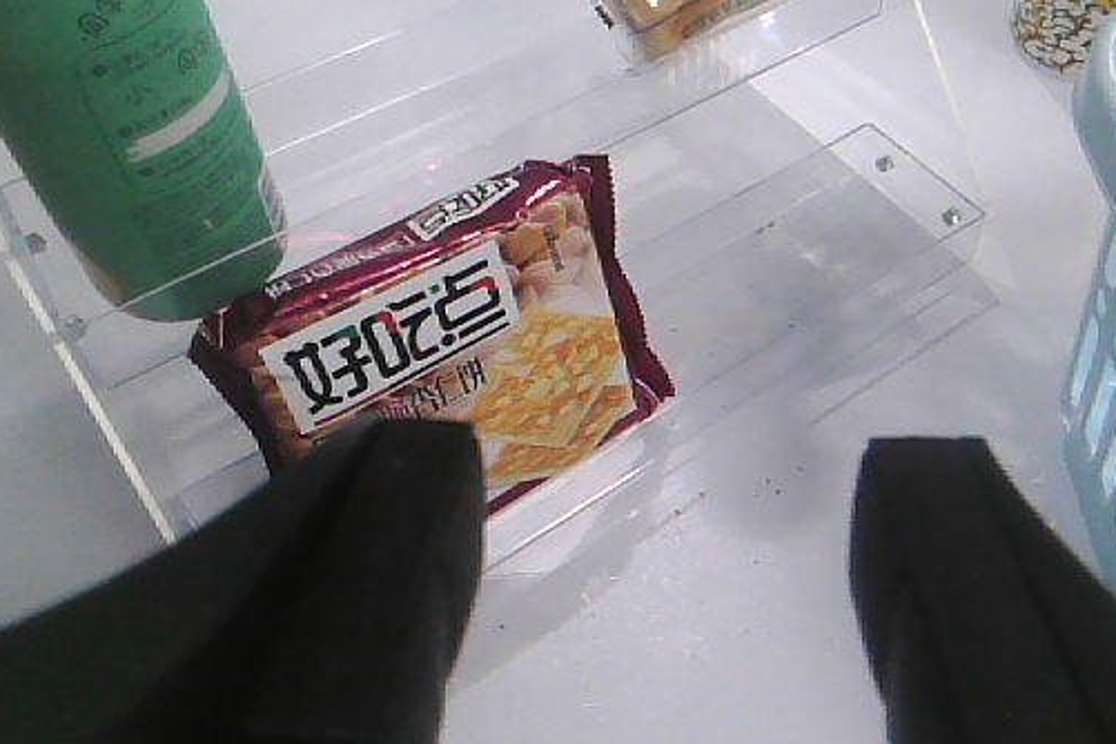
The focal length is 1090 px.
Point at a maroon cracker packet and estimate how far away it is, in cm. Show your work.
Location: (486, 310)
Edge pixels: (263, 449), (623, 278)
Size in pixels = √((623 − 263)² + (449 − 278)²) = 399 px
True size ≈ 13.3 cm
Depth = focal length × true size ÷ size in pixels = 1090 × 13.3 ÷ 399 = 36.3 cm
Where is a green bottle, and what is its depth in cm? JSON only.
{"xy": [99, 74], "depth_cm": 29.1}
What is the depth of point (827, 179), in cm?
55.6
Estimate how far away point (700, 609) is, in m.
0.41
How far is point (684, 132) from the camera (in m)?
0.58
